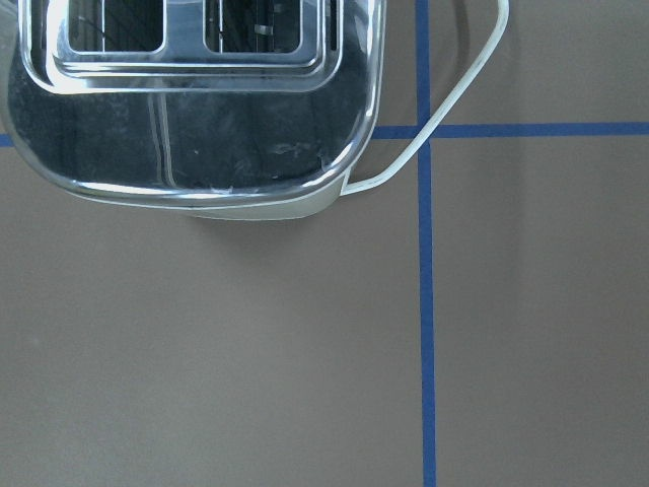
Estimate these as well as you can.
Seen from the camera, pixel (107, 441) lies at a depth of 37 cm.
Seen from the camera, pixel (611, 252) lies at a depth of 36 cm.
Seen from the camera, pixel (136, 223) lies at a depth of 36 cm.
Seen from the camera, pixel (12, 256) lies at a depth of 36 cm.
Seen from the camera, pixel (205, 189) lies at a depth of 18 cm.
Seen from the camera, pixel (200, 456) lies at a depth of 37 cm.
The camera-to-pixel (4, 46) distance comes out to 18 cm.
